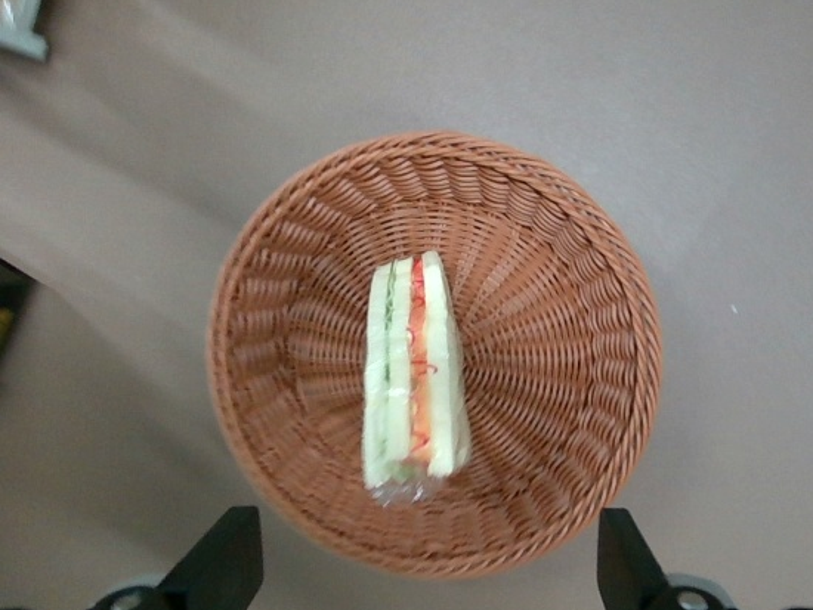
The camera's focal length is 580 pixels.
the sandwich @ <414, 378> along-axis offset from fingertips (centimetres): 16.3
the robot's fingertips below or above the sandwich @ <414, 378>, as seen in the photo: below
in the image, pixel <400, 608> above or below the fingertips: below
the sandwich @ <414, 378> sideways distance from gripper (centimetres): left 2.2
